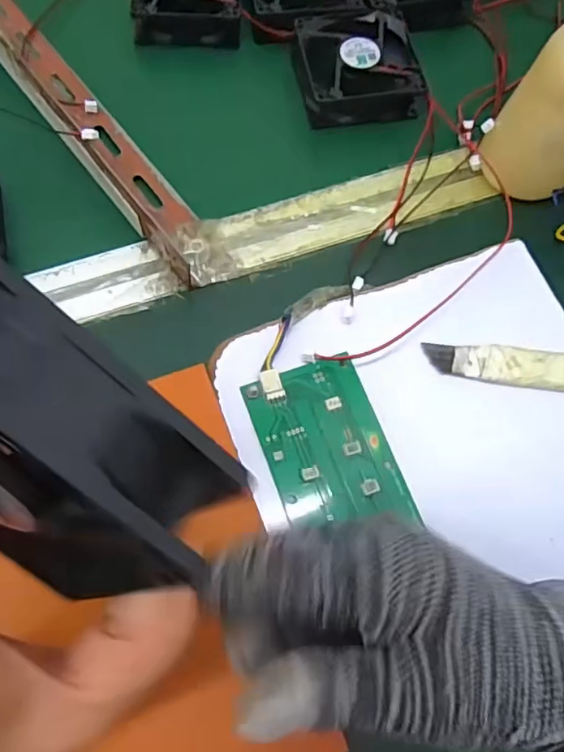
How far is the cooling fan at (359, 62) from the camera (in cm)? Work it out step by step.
Edge pixels: (294, 69), (420, 69)
Actual size: about 9.1 cm
Size in the image = 420 - 294 = 126 px
Focal length: about 570 px
Distance = focal length * actual size / size in the image = 570 * 9.1 / 126 = 41.2 cm
